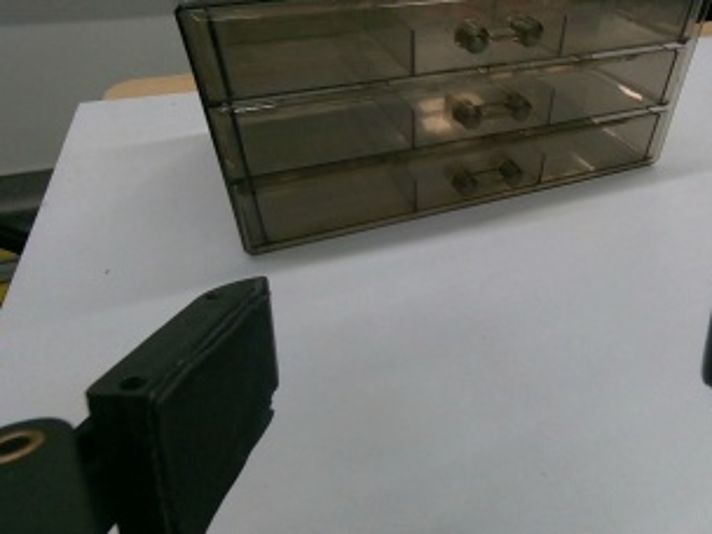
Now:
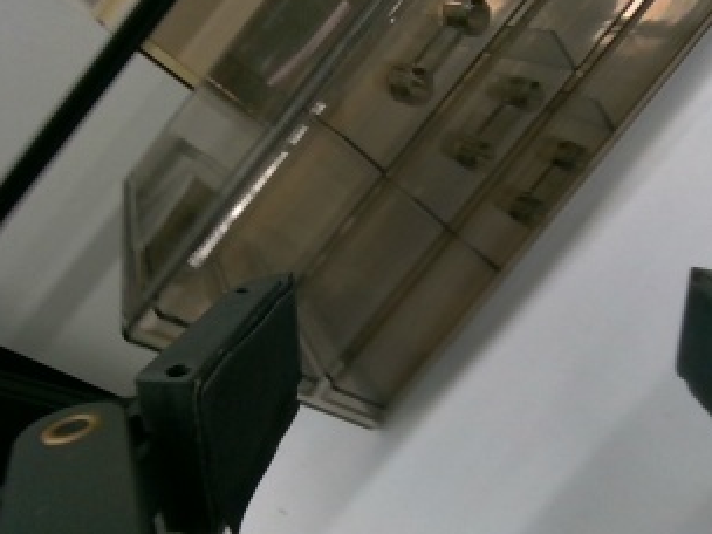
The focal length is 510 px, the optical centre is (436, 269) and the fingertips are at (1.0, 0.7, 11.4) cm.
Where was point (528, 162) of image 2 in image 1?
[482, 156]
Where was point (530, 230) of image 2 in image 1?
[457, 200]
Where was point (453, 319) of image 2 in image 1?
[362, 220]
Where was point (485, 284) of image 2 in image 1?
[400, 214]
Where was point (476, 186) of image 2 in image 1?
[449, 139]
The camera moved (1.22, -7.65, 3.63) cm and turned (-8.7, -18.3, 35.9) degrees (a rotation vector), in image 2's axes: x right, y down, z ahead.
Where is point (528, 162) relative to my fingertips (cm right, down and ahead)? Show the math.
In image 1: (482, 156)
Lens distortion: small
Without the rotation = (482, 156) rotated by (8.7, 18.3, -35.9) degrees = (540, 7)
Parallax in y = 7 - 162 = -155 px
Pixels from centre = 7 - 269 = -262 px
Depth = (focal length * move down - pixels from centre * move ahead) / parallax = (510 * (-7.65) - (-262) * 3.63) / (-155) = (-3901.5 - (-951.06)) / (-155) = -2950.44 / (-155) = 19.0 cm
Right of the camera = (x - centre x) * depth / focal length = (528 - 436) * 19.0 / 510 = 3.4 cm
Down from the camera = (y - centre y) * depth / focal length = (162 - 269) * 19.0 / 510 = -4.0 cm
Offset = (right, down, depth) - fingertips = (3.4, -4.0, 19.0) - (1.0, 0.7, 11.4) = (2.4, -4.7, 7.6) cm
Between the fingers? no
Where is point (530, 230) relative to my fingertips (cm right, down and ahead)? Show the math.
In image 1: (457, 200)
Lens distortion: small
Without the rotation = (457, 200) rotated by (8.7, 18.3, -35.9) degrees = (546, 66)
Parallax in y = 66 - 230 = -164 px
Pixels from centre = 66 - 269 = -203 px
Depth = (focal length * move down - pixels from centre * move ahead) / parallax = (510 * (-7.65) - (-203) * 3.63) / (-164) = (-3901.5 - (-736.89)) / (-164) = -3164.61 / (-164) = 19.3 cm
Right of the camera = (x - centre x) * depth / focal length = (530 - 436) * 19.3 / 510 = 3.6 cm
Down from the camera = (y - centre y) * depth / focal length = (230 - 269) * 19.3 / 510 = -1.5 cm
Offset = (right, down, depth) - fingertips = (3.6, -1.5, 19.3) - (1.0, 0.7, 11.4) = (2.6, -2.2, 7.9) cm
Between the fingers? no
